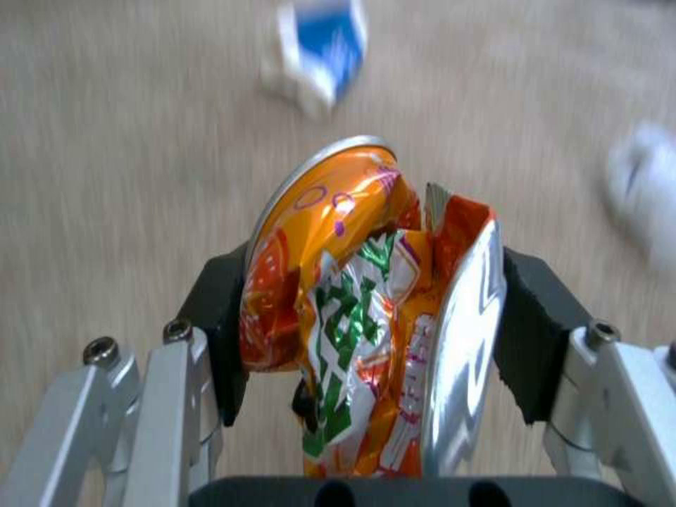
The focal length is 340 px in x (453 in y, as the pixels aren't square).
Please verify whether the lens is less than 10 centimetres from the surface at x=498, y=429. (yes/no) no
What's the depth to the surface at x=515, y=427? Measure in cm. 24 centimetres
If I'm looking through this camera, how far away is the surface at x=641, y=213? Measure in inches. 12 inches
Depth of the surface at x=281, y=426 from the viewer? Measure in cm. 22 centimetres
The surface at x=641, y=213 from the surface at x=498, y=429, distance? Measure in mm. 223 millimetres
